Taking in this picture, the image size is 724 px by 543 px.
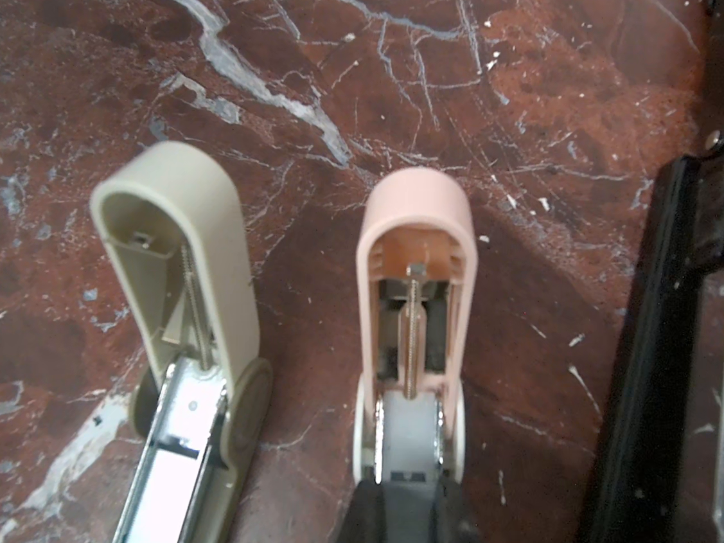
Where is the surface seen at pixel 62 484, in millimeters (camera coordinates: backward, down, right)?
(-136, 57, -84)

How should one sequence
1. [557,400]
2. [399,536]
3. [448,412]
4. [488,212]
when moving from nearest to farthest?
[399,536]
[448,412]
[557,400]
[488,212]

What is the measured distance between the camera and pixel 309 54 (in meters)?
0.177

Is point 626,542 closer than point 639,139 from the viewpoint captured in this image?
Yes

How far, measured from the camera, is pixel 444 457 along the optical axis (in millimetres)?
109

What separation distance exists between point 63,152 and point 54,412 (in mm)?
88

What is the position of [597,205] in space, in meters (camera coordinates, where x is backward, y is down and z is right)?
(-0.146, -0.022, 0.084)

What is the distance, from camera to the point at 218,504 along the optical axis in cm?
11.9

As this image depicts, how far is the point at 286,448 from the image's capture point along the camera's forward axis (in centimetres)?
13.3

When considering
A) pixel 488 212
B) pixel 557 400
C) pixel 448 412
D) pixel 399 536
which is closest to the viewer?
pixel 399 536

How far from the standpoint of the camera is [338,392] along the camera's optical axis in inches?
5.35

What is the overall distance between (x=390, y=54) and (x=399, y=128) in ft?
0.112

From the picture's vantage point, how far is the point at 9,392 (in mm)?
145

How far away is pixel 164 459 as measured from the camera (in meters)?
0.118

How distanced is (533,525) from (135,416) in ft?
0.359

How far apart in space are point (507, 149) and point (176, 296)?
0.119 m

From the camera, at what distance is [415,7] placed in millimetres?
180

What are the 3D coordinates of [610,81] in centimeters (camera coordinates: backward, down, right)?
(-16.1, -7.1, 10.0)

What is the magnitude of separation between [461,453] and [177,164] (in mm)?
86

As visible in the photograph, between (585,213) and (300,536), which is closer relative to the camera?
(300,536)

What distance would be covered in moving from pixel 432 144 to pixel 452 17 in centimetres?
6.0

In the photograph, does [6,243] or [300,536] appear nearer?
[300,536]

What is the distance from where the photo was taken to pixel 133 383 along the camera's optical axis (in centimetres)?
14.2
